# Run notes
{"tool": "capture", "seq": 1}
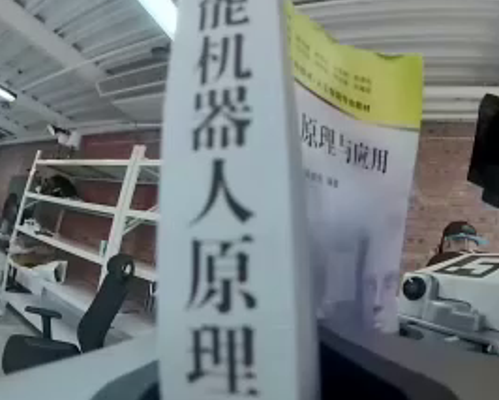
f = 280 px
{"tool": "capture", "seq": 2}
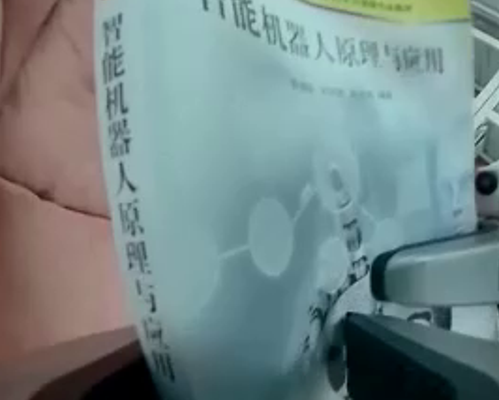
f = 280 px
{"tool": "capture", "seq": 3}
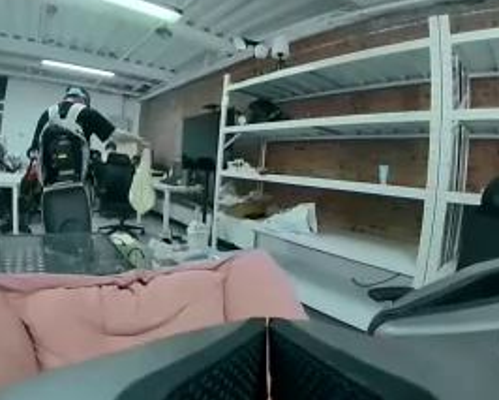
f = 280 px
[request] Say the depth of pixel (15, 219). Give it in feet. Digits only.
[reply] 8.6
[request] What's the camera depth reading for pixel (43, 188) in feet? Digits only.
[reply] 4.8
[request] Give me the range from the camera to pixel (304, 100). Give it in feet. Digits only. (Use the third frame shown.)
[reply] 8.9
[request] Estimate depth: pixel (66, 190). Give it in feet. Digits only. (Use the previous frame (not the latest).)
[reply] 1.0
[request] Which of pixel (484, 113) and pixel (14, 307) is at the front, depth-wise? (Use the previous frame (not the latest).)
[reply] pixel (14, 307)
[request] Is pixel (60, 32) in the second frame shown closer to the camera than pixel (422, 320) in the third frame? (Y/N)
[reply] N
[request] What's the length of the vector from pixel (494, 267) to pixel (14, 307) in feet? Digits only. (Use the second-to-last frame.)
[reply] 1.0
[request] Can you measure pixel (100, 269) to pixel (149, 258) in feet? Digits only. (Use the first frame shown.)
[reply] 2.4
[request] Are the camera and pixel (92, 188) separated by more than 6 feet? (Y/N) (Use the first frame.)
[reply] Y
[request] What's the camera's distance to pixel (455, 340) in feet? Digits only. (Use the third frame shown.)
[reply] 0.3
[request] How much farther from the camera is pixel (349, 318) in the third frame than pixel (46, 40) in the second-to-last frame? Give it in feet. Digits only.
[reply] 5.2
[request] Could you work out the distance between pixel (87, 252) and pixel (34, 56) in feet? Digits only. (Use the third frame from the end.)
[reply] 8.1
